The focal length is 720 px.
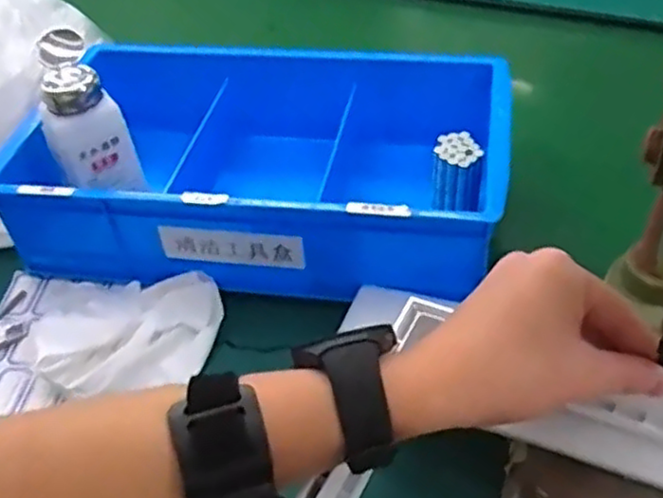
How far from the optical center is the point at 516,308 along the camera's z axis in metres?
0.321

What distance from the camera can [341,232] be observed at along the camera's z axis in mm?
454

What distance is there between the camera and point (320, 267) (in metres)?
0.479

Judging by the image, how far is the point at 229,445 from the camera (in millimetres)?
277

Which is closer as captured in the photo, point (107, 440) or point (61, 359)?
point (107, 440)

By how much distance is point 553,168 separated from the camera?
111.5 centimetres

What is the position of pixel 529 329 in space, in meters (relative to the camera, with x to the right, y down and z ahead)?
(0.087, 0.036, 0.317)

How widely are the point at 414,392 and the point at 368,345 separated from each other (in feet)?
0.089

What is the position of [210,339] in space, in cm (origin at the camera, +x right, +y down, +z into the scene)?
(-8.1, 6.0, 47.6)

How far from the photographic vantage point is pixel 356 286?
0.477 meters

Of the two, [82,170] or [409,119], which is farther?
[409,119]

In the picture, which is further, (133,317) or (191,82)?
(191,82)

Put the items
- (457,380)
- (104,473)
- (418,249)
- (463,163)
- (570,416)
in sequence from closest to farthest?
(104,473)
(457,380)
(570,416)
(418,249)
(463,163)

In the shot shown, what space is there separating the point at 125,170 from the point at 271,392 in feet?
0.960

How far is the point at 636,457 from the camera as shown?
35.7 cm

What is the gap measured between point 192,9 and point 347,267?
2.237 ft

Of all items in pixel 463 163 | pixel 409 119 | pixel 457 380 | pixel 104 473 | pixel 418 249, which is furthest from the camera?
pixel 409 119

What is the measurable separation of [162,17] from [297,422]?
34.09 inches

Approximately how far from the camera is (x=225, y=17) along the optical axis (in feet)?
3.428

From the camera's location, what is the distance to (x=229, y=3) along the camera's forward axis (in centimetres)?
103.0

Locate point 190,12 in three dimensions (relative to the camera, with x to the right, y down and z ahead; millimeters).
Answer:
(-201, -336, 1022)

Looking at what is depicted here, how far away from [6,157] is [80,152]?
0.055 metres

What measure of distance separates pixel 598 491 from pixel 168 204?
0.979ft
